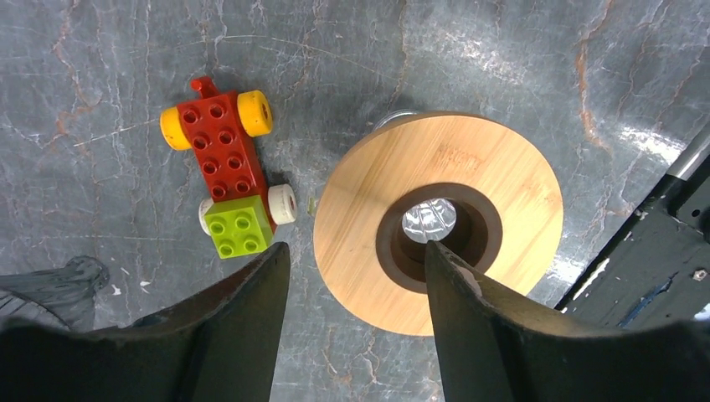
<question>closest to cam between the point at column 267, row 90 and the point at column 619, row 260?</question>
<answer>The point at column 267, row 90, by the look of it.</answer>
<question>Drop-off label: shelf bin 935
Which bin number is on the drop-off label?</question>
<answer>The label says bin 935.</answer>
<question>How far into the scene is the point at column 276, row 22, counting from the camera? No need to be exact.</question>
<answer>Estimated at 22 centimeters.</answer>
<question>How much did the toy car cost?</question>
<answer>Can't tell from the photo.</answer>
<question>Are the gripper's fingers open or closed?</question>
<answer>Open.</answer>
<question>Can you tell if the point at column 378, row 136 is closer to the camera than the point at column 295, row 187? Return a boolean.</question>
<answer>True</answer>
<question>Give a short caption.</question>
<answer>Gripper above a brick toy car and wooden ring</answer>
<question>Can you tell me which is farther away, the brick toy car at column 226, row 168 or the point at column 229, row 272?</question>
<answer>I think the point at column 229, row 272.</answer>
